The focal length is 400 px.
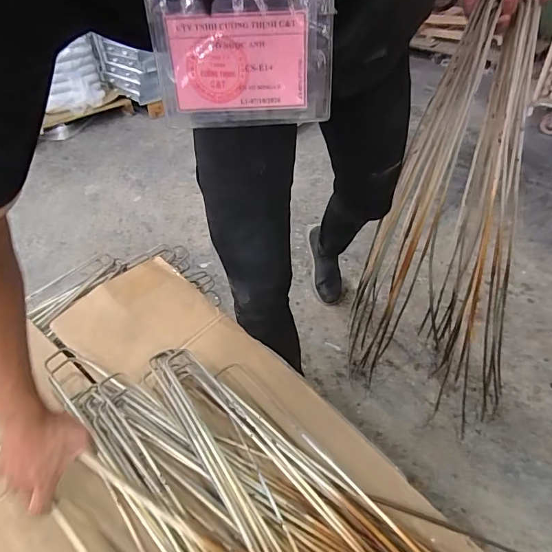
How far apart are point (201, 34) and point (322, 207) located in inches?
65.68

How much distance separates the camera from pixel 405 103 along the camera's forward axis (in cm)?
68.4

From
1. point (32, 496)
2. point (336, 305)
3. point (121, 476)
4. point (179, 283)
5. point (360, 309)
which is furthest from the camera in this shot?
point (336, 305)

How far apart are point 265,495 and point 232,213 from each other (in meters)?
0.441

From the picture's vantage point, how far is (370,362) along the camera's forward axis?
1.156 metres

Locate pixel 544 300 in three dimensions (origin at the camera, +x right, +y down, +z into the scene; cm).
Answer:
(93.1, 8.2, 139.7)

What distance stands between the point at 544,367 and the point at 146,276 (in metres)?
1.100

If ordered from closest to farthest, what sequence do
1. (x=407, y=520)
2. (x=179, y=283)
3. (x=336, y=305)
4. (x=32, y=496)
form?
(x=32, y=496) < (x=407, y=520) < (x=179, y=283) < (x=336, y=305)

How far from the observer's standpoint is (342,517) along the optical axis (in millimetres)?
639

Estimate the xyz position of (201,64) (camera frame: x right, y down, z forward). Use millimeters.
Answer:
(-43, -122, 229)

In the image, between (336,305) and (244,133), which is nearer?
(244,133)

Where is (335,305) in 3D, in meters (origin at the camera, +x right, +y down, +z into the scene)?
(0.202, 0.098, 1.361)

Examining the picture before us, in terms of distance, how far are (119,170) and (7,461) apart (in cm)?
198.9

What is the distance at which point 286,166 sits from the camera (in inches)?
25.94

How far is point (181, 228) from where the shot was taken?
1752mm

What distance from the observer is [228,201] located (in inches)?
24.47

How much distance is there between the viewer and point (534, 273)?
4.857ft

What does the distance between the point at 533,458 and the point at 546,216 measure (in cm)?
113.9

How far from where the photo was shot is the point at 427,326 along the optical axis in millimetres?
1197

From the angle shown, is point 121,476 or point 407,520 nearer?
point 121,476

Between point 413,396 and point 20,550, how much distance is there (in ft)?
2.987

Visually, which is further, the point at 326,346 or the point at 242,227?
the point at 326,346

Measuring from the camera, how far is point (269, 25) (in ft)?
0.721
